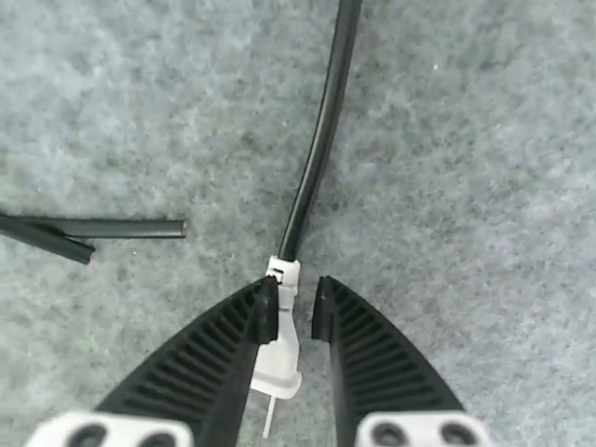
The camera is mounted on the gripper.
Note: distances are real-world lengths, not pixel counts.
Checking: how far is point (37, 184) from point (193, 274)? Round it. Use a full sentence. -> The actual distance between point (37, 184) and point (193, 274) is close to 0.05 metres.
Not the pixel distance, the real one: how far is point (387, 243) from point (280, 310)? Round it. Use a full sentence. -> The distance separating point (387, 243) and point (280, 310) is roughly 0.04 metres.
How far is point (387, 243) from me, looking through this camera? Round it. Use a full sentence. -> The camera sees point (387, 243) at a depth of 0.13 metres.
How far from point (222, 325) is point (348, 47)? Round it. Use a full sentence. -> The distance of point (348, 47) from point (222, 325) is about 0.08 metres.
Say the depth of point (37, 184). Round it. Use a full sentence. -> The estimated depth of point (37, 184) from the camera is 0.12 metres.
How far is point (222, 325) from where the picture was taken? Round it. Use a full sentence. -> The z-distance from the camera to point (222, 325) is 0.10 metres.
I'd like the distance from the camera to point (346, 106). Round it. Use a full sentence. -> In this image, the depth of point (346, 106) is roughly 0.12 metres.
